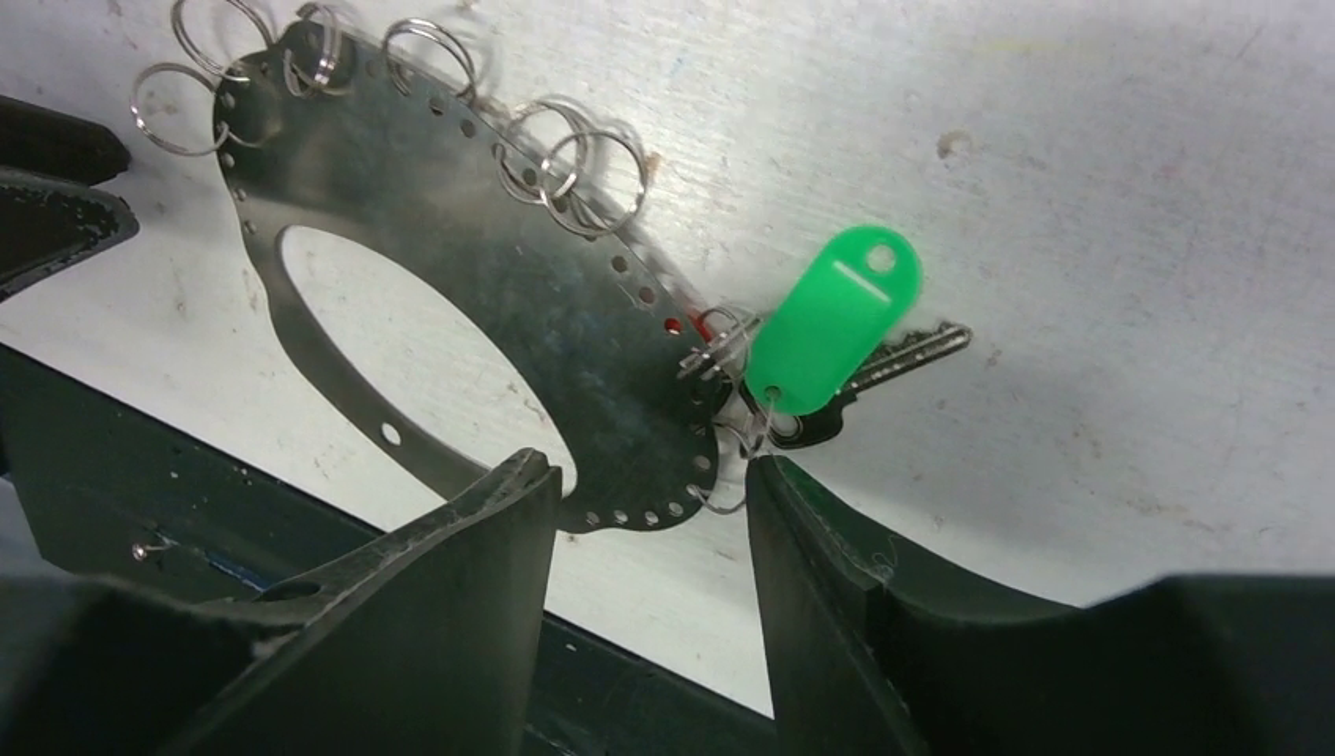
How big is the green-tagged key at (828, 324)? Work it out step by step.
Physical size ≈ 4.8 cm
Endpoints: (763, 404), (900, 237)
Apparent size = √((900 - 763)² + (404 - 237)²) = 216 px
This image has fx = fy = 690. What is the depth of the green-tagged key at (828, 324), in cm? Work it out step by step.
Distance = focal length · physical size / apparent size = 690 · 4.8 / 216 = 15.3 cm
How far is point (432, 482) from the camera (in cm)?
22.5
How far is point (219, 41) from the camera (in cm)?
18.1
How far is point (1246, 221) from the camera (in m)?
0.12
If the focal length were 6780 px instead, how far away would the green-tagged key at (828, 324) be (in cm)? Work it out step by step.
Distance = focal length · physical size / apparent size = 6780 · 4.8 / 216 = 150.7 cm
